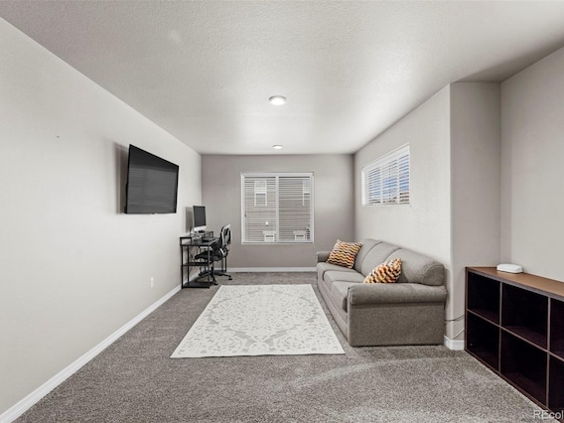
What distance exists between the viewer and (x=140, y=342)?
2.98 meters

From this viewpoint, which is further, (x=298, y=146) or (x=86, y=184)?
(x=298, y=146)

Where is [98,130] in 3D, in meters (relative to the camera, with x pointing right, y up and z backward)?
(-1.72, 0.76, -2.82)

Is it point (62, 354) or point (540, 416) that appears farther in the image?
point (62, 354)

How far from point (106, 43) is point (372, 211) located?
434cm

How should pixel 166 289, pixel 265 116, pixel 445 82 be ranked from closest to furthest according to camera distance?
pixel 445 82
pixel 265 116
pixel 166 289

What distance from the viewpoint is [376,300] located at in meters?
2.81

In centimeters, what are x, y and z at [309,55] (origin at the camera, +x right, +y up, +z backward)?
(20, 116, -225)

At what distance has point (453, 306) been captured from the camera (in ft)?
9.18

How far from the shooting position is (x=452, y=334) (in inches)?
110

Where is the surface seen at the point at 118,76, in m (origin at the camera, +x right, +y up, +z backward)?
(-1.41, 1.16, -2.60)

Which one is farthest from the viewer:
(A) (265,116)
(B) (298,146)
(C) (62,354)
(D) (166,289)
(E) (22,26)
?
(B) (298,146)

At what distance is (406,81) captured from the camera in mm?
2748

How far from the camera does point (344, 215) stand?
21.2 ft

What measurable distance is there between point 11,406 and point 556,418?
3354 millimetres

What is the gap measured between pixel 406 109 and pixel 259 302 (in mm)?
3113

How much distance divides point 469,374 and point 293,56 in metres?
2.80

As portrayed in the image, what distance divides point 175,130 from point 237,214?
248 cm

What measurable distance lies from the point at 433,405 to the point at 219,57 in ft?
9.34

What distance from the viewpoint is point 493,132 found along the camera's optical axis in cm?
281

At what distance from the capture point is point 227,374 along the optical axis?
237 centimetres

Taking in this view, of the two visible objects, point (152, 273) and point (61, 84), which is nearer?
point (61, 84)

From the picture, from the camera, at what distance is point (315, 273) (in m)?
6.18
